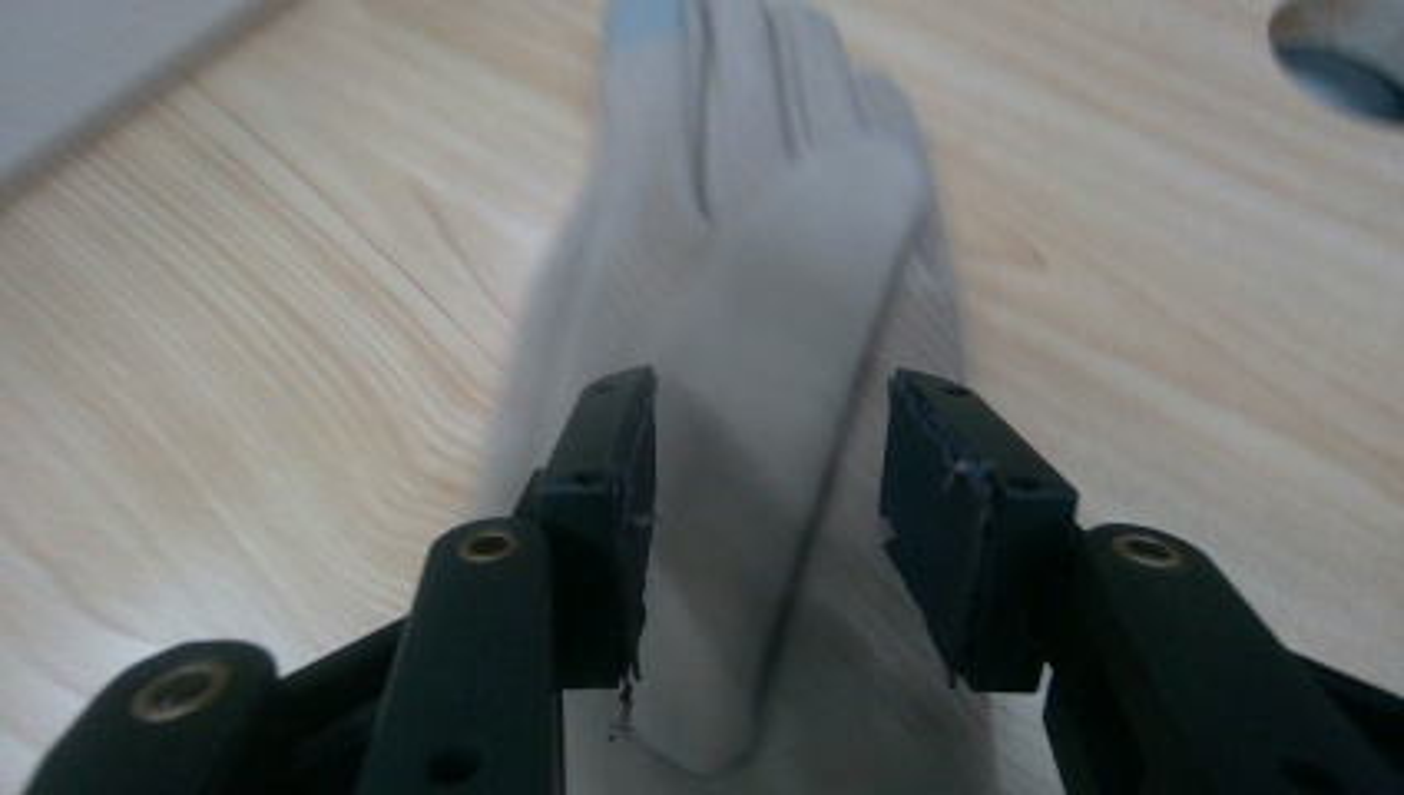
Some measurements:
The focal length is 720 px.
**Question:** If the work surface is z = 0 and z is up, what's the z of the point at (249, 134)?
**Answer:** approximately 0cm

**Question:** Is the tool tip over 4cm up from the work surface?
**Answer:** no

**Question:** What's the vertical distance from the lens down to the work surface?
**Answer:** approximately 12cm

